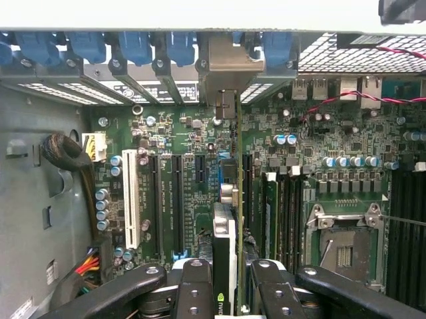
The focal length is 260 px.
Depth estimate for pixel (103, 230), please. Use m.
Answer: 0.233 metres
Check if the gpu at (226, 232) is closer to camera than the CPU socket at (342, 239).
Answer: Yes
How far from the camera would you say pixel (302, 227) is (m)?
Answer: 0.243 metres
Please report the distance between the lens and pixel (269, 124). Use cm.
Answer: 23.6 centimetres
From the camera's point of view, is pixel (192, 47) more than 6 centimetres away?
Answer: Yes
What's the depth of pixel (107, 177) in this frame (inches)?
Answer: 9.2 inches
